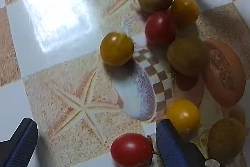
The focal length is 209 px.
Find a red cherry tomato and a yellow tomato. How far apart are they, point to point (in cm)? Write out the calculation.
Red cherry tomato: at (132, 151), depth: about 10.6 cm
Yellow tomato: at (116, 49), depth: about 12.6 cm
Gap in the image plane: about 5.7 cm
Depth gap = 12.6 - 10.6 = 2.0 cm
Distance = sqrt(gap in the image plane^2 + depth gap^2) = sqrt(5.7^2 + 2.0^2) = 6.0 cm
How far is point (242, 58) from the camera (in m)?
0.139
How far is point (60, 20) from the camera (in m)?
0.153
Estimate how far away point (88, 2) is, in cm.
15.7
